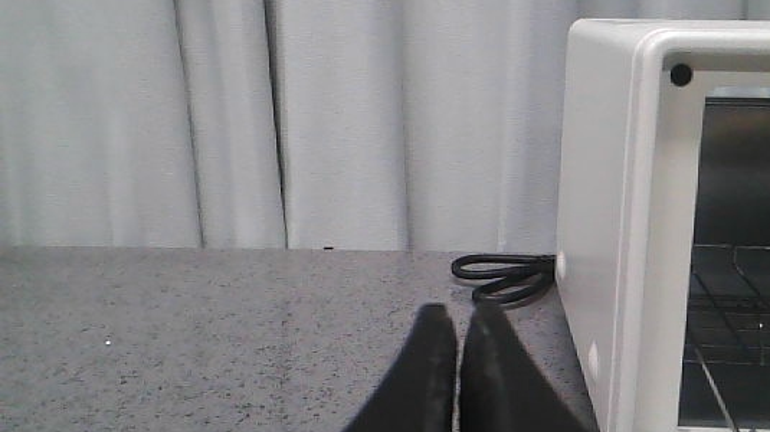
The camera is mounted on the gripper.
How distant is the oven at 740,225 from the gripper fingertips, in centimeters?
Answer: 34.9 cm, roughly.
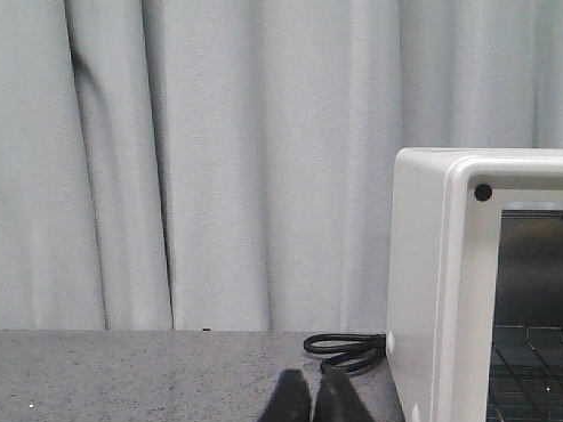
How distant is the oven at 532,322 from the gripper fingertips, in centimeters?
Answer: 36.0 cm, roughly.
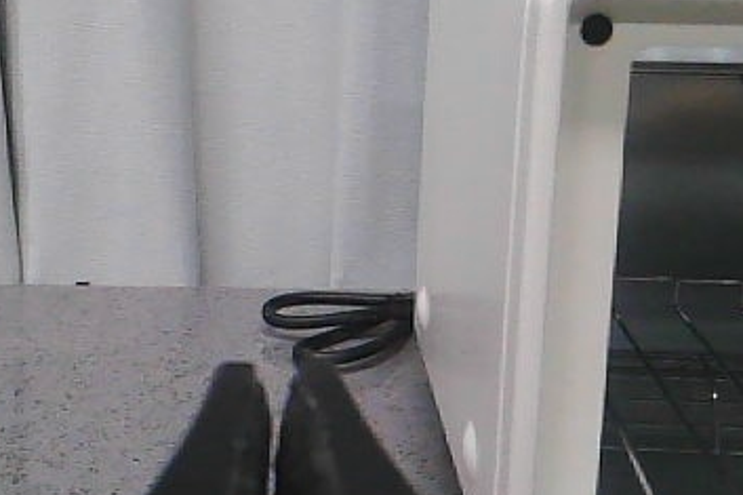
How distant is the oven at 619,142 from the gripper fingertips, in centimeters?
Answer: 17.2 cm, roughly.
